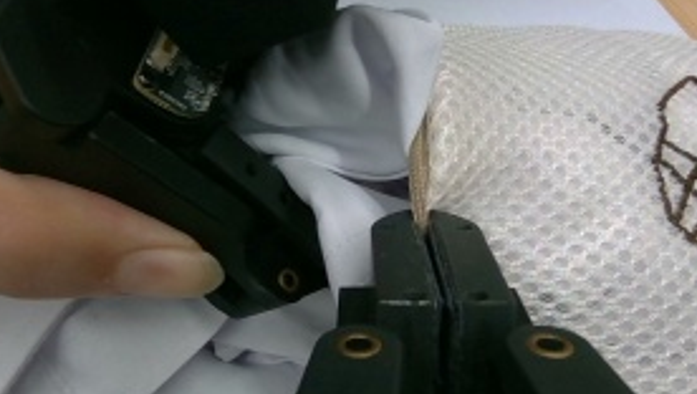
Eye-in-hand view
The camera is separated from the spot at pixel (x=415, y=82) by 13.5 cm.
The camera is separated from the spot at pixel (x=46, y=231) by 8.1 cm.
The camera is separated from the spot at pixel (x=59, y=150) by 8.0 cm.
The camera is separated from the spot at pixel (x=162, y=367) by 16.1 cm.
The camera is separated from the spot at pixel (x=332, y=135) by 14.2 cm.
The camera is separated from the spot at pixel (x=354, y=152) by 14.3 cm.
